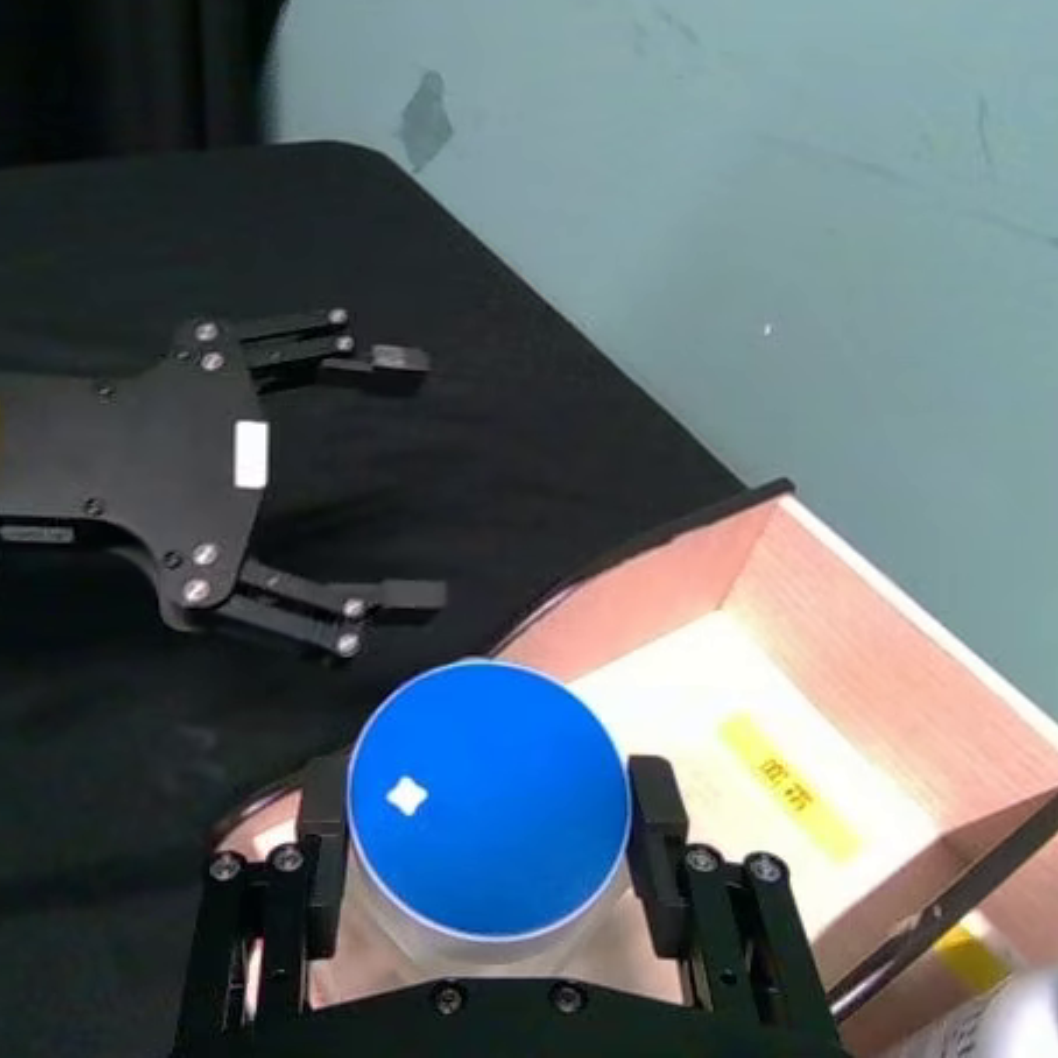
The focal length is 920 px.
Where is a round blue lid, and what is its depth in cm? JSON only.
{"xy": [485, 777], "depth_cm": 15.6}
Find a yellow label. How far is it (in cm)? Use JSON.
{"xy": [786, 784], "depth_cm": 26.8}
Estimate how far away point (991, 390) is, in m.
0.380
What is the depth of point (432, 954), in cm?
15.0
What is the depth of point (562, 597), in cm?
24.2
